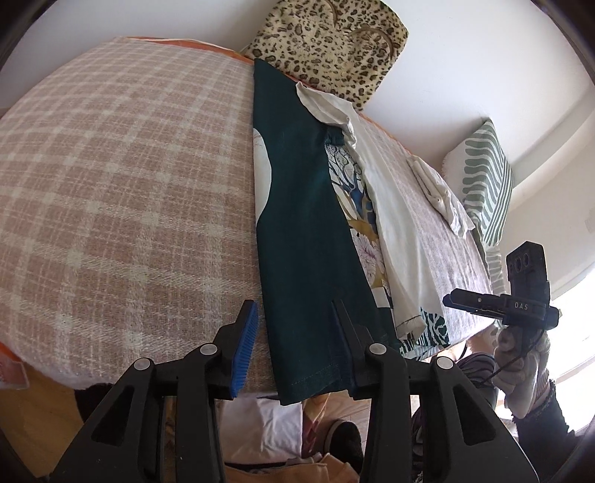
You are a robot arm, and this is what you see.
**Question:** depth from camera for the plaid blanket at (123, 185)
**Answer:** 134mm

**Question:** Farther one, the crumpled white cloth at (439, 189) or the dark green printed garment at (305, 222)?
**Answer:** the crumpled white cloth

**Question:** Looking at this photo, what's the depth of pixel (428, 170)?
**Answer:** 492mm

